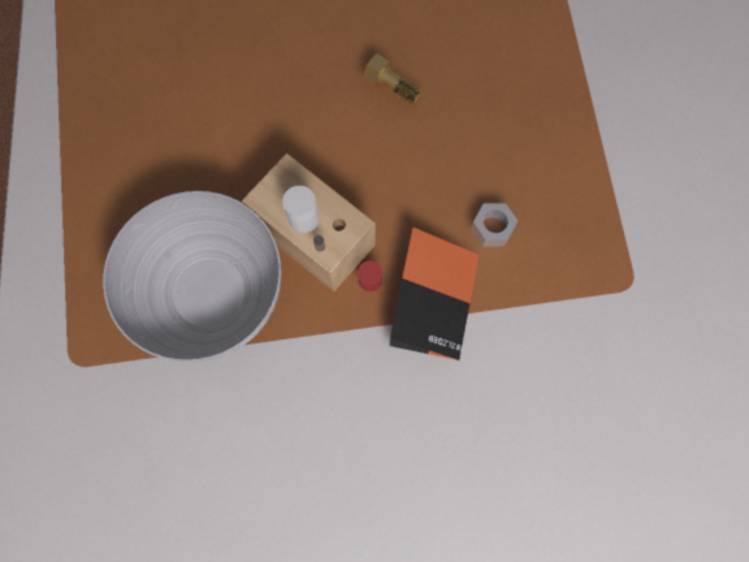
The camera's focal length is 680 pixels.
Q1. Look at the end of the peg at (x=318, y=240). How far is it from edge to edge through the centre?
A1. approximately 0.7 cm

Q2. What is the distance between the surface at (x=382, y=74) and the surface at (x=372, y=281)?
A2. approximately 15.2 cm

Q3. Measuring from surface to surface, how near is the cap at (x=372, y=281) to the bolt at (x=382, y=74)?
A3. approximately 12.1 cm

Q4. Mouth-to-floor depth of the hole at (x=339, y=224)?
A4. approximately 1.2 cm

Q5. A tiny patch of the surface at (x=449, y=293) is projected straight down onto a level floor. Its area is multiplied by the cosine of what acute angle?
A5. approximately 30 deg

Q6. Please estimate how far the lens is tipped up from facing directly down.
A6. approximately 16 deg

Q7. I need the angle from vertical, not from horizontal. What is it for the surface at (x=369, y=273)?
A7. approximately 90 deg

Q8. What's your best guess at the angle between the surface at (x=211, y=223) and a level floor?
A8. approximately 51 deg

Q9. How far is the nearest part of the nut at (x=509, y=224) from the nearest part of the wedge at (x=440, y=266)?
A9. approximately 0.6 cm

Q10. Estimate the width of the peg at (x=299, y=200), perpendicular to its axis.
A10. approximately 1.9 cm

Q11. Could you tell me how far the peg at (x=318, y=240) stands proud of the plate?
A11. approximately 1.2 cm

